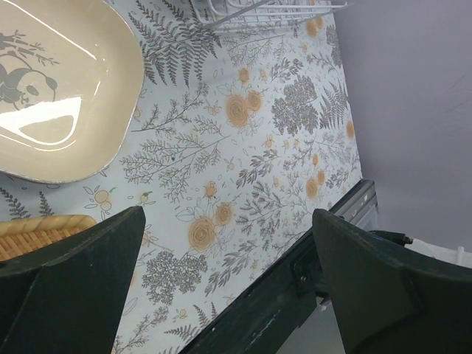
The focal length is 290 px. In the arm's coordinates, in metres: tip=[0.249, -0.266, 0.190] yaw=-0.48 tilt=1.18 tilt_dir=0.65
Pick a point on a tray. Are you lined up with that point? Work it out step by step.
Tray: at (23, 235)
Spot straight below the gripper: (97, 212)
Offset right in the image ≈ -0.061 m
Offset up in the image ≈ -0.017 m
Image right, in the arm's axes = (cos(yaw), sin(yaw)) = (cos(-0.48), sin(-0.48)) = (0.887, -0.462)
Image up, in the arm's axes = (-sin(yaw), cos(yaw)) = (0.462, 0.887)
Move = offset right × image right + offset up × image up = -0.061 × (0.887, -0.462) + (-0.017) × (0.462, 0.887) = (-0.062, 0.013) m
Target = tip + move = (0.249, -0.266) + (-0.062, 0.013) = (0.187, -0.253) m
Distance to move = √((-0.062)² + 0.013²) = 0.063 m
Lined up (within 0.02 m)? 0.063 ≥ 0.02, so no
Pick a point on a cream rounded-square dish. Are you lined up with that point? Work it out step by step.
Cream rounded-square dish: at (72, 68)
Spot straight below the gripper: (97, 212)
Offset right in the image ≈ -0.038 m
Offset up in the image ≈ 0.116 m
Image right, in the arm's axes = (cos(yaw), sin(yaw)) = (cos(-0.48), sin(-0.48)) = (0.887, -0.462)
Image up, in the arm's axes = (-sin(yaw), cos(yaw)) = (0.462, 0.887)
Move = offset right × image right + offset up × image up = -0.038 × (0.887, -0.462) + 0.116 × (0.462, 0.887) = (0.020, 0.120) m
Target = tip + move = (0.249, -0.266) + (0.020, 0.120) = (0.269, -0.146) m
Distance to move = √(0.020² + 0.120²) = 0.122 m
Lined up (within 0.02 m)? 0.122 ≥ 0.02, so no
